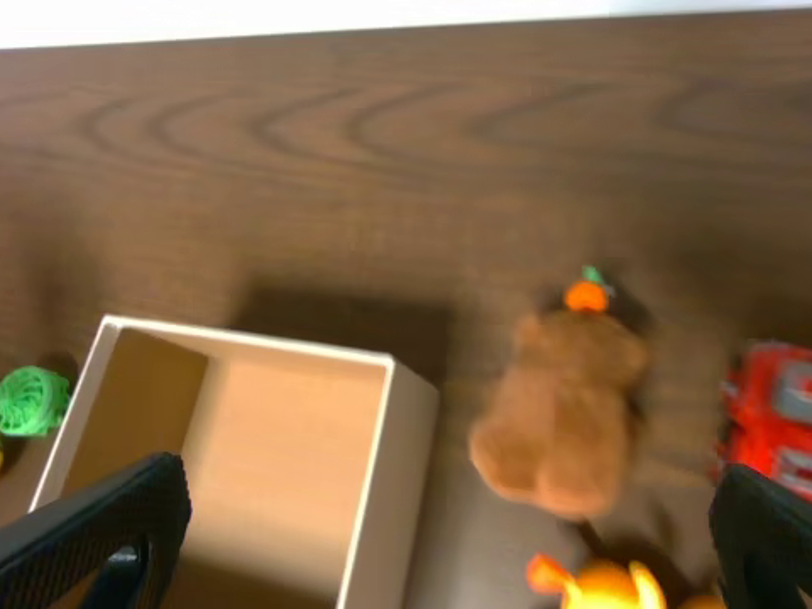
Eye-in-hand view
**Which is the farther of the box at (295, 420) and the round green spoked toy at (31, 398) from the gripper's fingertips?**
the round green spoked toy

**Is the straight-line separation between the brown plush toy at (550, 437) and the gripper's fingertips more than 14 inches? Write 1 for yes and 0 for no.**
0

